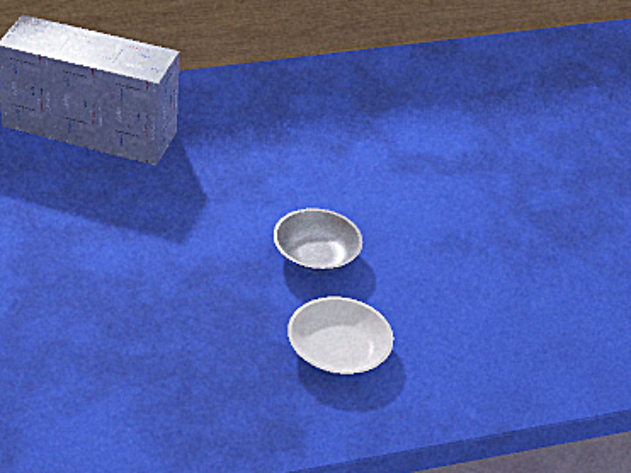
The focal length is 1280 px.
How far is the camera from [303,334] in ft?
3.563

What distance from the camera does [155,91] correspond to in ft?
3.885

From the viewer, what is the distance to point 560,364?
3.615 feet

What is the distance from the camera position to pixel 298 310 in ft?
3.579

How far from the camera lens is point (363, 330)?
3.607 feet

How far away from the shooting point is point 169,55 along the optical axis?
1.214 metres

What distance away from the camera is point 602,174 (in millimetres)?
1304

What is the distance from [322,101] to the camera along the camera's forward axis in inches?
53.11

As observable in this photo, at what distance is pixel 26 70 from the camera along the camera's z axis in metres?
1.209
